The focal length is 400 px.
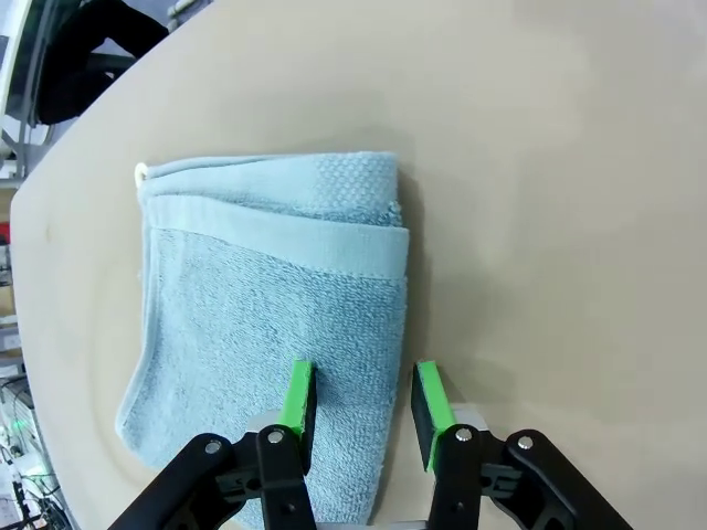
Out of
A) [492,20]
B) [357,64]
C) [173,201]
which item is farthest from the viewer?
[173,201]

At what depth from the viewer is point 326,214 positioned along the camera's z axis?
0.148 meters

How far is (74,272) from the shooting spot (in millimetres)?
322

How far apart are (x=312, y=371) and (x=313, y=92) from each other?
122mm

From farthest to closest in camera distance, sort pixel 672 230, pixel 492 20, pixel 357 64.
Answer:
pixel 357 64 → pixel 492 20 → pixel 672 230

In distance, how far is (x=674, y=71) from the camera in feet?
0.315

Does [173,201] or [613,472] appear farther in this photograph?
[173,201]

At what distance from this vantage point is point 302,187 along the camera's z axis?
153mm

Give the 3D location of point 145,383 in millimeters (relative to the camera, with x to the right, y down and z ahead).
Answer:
(-130, 69, 220)

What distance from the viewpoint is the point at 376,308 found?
5.66 inches

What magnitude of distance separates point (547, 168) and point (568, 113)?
0.073 ft

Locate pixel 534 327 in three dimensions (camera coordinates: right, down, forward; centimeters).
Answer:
(6.4, 2.0, 13.3)

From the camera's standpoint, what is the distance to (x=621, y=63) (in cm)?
10.7

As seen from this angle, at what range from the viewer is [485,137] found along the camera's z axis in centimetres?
13.6

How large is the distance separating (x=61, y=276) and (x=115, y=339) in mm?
140

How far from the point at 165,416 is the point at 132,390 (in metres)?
0.035

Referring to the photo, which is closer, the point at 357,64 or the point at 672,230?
the point at 672,230

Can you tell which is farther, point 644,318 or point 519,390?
point 519,390

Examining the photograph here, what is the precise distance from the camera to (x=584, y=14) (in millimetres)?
110

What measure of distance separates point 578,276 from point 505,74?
78 millimetres

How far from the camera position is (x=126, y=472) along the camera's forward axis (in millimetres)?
315

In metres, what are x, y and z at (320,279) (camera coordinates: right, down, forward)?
(-0.012, 0.003, 0.147)

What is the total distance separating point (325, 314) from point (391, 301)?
0.082ft
